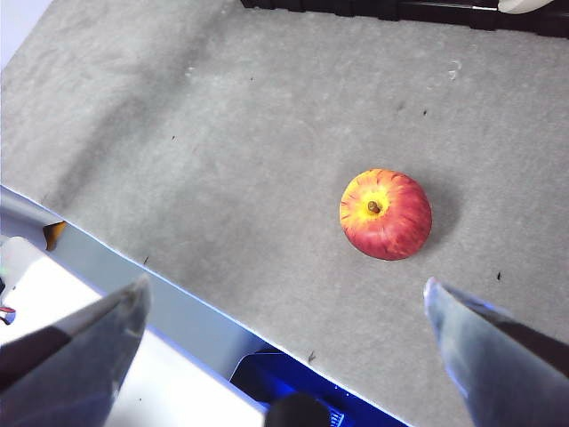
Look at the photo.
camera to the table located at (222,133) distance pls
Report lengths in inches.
18.7 in, roughly.
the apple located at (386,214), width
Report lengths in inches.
That'd be about 2.7 in.
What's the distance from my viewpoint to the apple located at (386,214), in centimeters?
About 29.7 cm.
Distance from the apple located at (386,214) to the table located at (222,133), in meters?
About 0.251 m apart.
